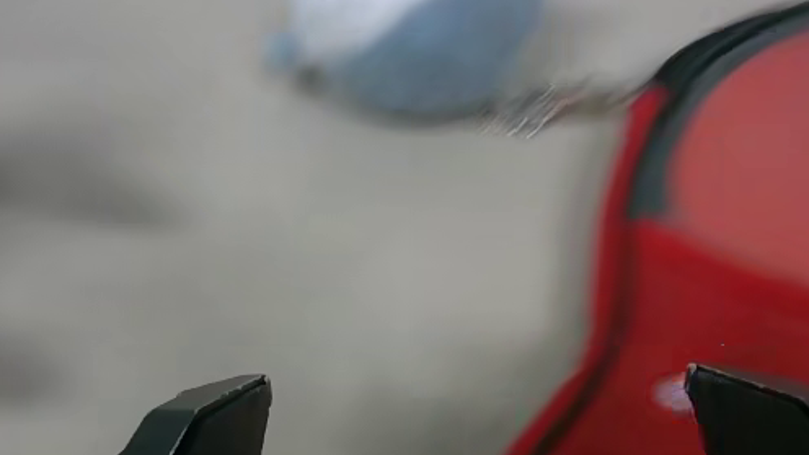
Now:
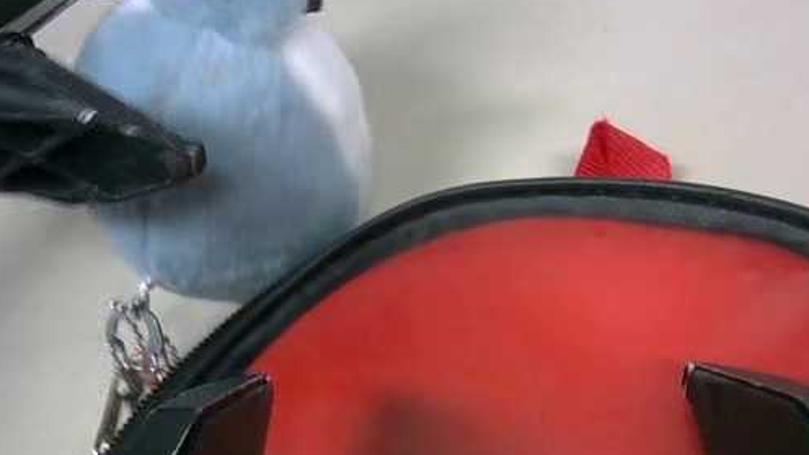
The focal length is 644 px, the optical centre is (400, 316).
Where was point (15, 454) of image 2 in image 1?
out of view
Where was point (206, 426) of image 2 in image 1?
on the gripper
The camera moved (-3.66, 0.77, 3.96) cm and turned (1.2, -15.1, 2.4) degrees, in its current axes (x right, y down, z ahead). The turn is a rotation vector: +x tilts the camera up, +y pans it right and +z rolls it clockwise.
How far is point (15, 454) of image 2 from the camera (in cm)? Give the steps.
Match in image 1: out of view, so can't triangulate
Depth by eye ≈ 16.2 cm
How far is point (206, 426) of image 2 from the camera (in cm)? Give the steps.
Match in image 1: it moves with the camera, so can't triangulate
Depth by eye ≈ 7.4 cm
